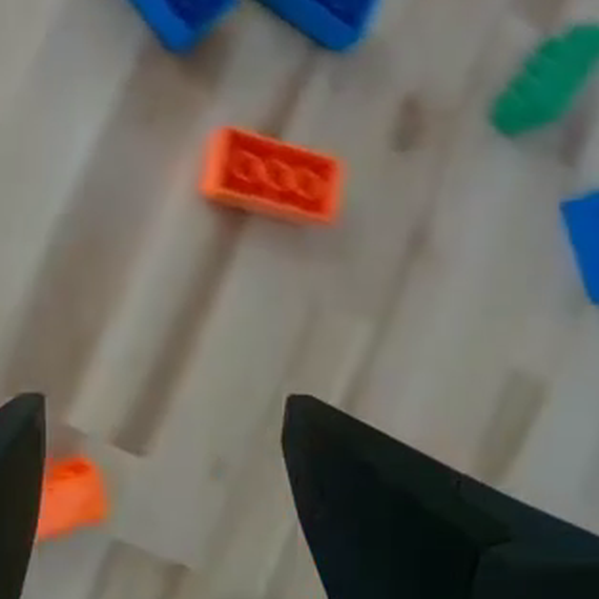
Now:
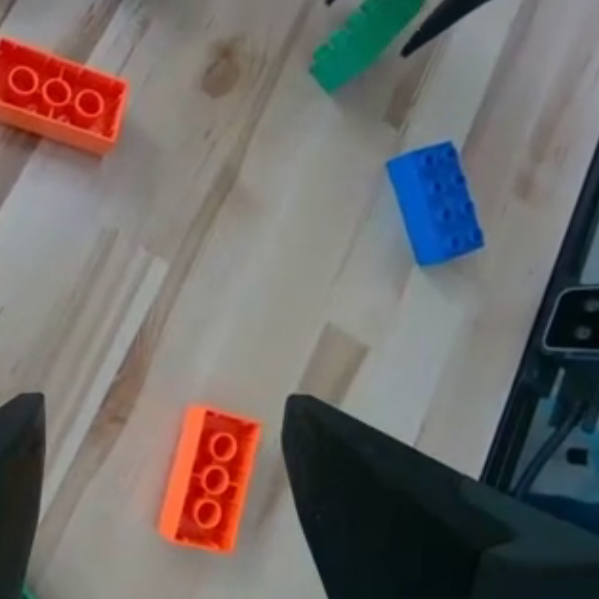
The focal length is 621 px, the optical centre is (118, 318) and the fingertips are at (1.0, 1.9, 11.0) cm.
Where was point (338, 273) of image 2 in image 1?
[518, 319]
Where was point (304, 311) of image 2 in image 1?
[489, 360]
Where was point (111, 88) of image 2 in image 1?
[325, 167]
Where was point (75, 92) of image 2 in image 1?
[294, 174]
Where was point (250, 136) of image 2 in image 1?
[438, 190]
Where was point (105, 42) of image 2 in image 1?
[303, 109]
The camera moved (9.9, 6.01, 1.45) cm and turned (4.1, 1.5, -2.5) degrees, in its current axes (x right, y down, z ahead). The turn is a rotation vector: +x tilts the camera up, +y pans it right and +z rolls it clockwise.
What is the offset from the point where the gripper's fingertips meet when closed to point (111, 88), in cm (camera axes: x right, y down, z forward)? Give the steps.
Match in image 1: (325, 167)
Lens distortion: small
With the camera's turn undone = (325, 167) rotated by (-4.1, -1.5, 2.5) degrees = (310, 223)
Shift in x = 310 - 111 = 199 px
Pixels from centre = 310 - 118 = 192 px
Depth = (focal length * move right - pixels from centre * move ahead) / shift = (621 * 9.9 - 192 * 1.45) / 199 = (6147.9 - 278.4) / 199 = 5869.5 / 199 = 29.5 cm
Right of the camera = (x - centre x) * depth / focal length = (111 - 118) * 29.5 / 621 = -0.3 cm
Down from the camera = (y - centre y) * depth / focal length = (88 - 318) * 29.5 / 621 = -10.9 cm
From the fingertips = (right, down, depth) - fingertips = (-0.3, -10.9, 29.5) - (1.0, 1.9, 11.0) = (-1.3, -12.8, 18.5) cm
Between the fingers? no
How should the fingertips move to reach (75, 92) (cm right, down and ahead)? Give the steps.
Match in image 1: (294, 174)
Lens distortion: small
With the camera's turn undone = (294, 174) rotated by (-4.1, -1.5, 2.5) degrees = (279, 228)
Shift in x = 279 - 75 = 204 px
Pixels from centre = 279 - 118 = 161 px
Depth = (focal length * move right - pixels from centre * move ahead) / shift = (621 * 9.9 - 161 * 1.45) / 204 = (6147.9 - 233.45) / 204 = 5914.45 / 204 = 29.0 cm
Right of the camera = (x - centre x) * depth / focal length = (75 - 118) * 29.0 / 621 = -2.0 cm
Down from the camera = (y - centre y) * depth / focal length = (92 - 318) * 29.0 / 621 = -10.6 cm
From the fingertips = (right, down, depth) - fingertips = (-2.0, -10.6, 29.0) - (1.0, 1.9, 11.0) = (-3.0, -12.5, 18.0) cm
Between the fingers? no
